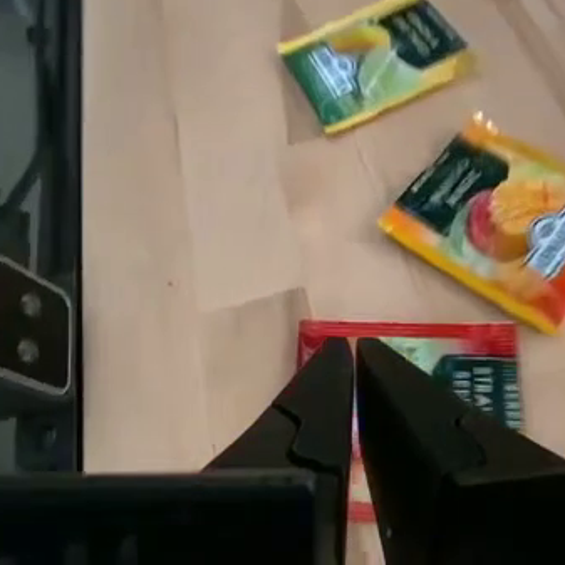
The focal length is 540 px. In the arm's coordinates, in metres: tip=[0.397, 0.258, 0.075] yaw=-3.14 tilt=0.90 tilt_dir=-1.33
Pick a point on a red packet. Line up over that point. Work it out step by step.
Red packet: at (463, 354)
Spot straight below the gripper: (412, 435)
Error right in the image ~ 0.019 m
Error up in the image ~ 0.026 m
Image right, in the arm's axes = (cos(yaw), sin(yaw)) = (cos(-3.14), sin(-3.14)) = (-1.000, -0.002)
Image up, in the arm's axes = (-sin(yaw), cos(yaw)) = (0.002, -1.000)
Move = error right * image right + error up * image up = 0.019 * (-1.000, -0.002) + 0.026 * (0.002, -1.000) = (-0.019, -0.026) m
Target = tip + move = (0.397, 0.258) + (-0.019, -0.026) = (0.378, 0.232) m
Distance to move = sqrt((-0.019)**2 + (-0.026)**2) = 0.032 m
Lined up to begin with (within 0.02 m)? 0.032 >= 0.02, so no
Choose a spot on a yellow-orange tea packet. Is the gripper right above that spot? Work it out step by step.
Yellow-orange tea packet: at (505, 215)
Spot straight below the gripper: (412, 435)
Error right in the image ~ 0.041 m
Error up in the image ~ 0.078 m
Image right, in the arm's axes = (cos(yaw), sin(yaw)) = (cos(-3.14), sin(-3.14)) = (-1.000, -0.002)
Image up, in the arm's axes = (-sin(yaw), cos(yaw)) = (0.002, -1.000)
Move = error right * image right + error up * image up = 0.041 * (-1.000, -0.002) + 0.078 * (0.002, -1.000) = (-0.041, -0.078) m
Target = tip + move = (0.397, 0.258) + (-0.041, -0.078) = (0.356, 0.180) m
Distance to move = sqrt((-0.041)**2 + (-0.078)**2) = 0.088 m
Lined up (within 0.02 m)? 0.088 >= 0.02, so no
